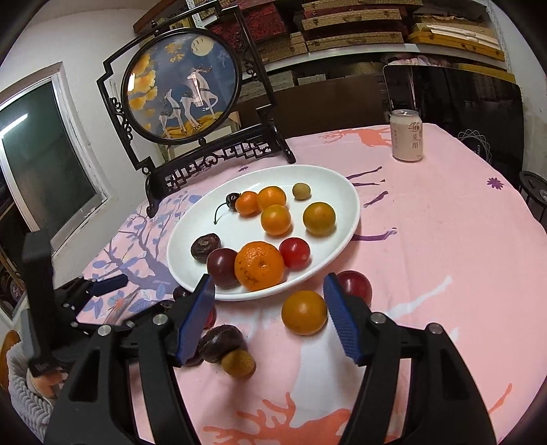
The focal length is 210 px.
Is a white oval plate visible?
yes

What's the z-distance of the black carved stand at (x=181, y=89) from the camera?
15 in

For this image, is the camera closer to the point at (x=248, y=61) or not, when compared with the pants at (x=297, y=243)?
no pants visible

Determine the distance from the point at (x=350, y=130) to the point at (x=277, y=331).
21 in

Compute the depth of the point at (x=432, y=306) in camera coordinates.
5 in

